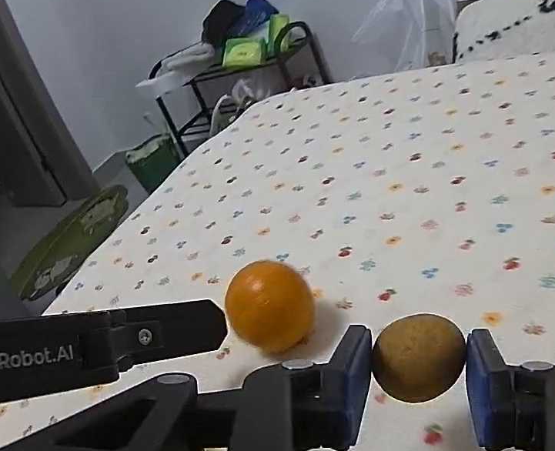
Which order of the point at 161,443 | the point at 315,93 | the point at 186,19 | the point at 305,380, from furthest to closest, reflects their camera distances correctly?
the point at 186,19, the point at 315,93, the point at 305,380, the point at 161,443

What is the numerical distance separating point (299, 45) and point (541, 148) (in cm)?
160.8

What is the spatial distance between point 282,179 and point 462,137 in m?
0.122

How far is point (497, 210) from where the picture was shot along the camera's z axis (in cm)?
26.4

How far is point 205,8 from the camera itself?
2.023 m

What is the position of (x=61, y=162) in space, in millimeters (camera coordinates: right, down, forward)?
(-1099, -296, 2745)

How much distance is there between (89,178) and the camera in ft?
9.046

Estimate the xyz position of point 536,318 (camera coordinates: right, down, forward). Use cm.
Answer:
(9.7, 3.6, 20.1)

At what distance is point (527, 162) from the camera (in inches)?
11.17

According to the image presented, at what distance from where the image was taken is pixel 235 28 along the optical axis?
1833mm

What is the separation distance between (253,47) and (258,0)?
0.604 feet

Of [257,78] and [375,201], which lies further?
[257,78]

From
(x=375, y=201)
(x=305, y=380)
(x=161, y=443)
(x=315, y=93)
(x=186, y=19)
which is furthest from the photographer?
(x=186, y=19)

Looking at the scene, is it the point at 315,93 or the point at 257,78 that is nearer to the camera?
the point at 315,93

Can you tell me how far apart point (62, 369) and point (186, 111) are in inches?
84.59

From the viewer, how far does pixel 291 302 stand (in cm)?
23.2

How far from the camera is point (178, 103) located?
2.163m

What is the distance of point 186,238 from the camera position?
1.229 ft

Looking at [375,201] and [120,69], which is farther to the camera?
[120,69]

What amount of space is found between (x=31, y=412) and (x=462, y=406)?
0.772 ft

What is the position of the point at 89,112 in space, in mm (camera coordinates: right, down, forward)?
(-949, -533, 2711)

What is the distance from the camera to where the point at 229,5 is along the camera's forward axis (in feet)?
6.090

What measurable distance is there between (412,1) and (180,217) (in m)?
1.249
